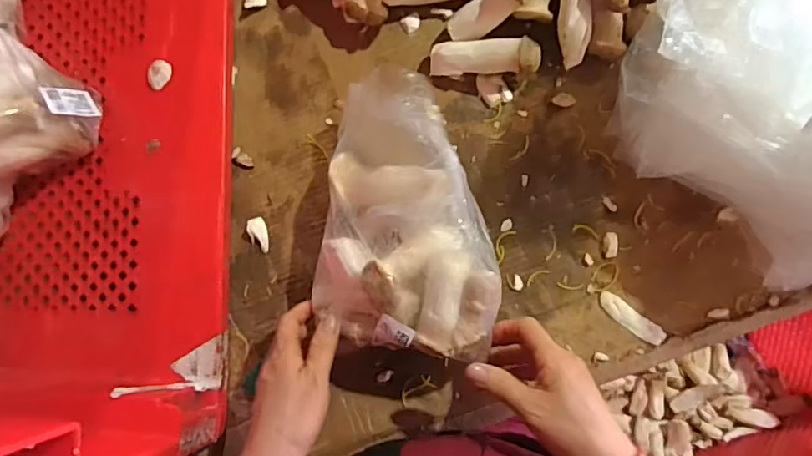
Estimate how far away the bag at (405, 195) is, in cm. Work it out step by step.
Opposite edges: (402, 68), (402, 347)
True size: about 23.3 cm
Apparent size = 347 - 68 = 279 px
Focal length: about 560 px
Depth = focal length * true size / apparent size = 560 * 23.3 / 279 = 46.8 cm
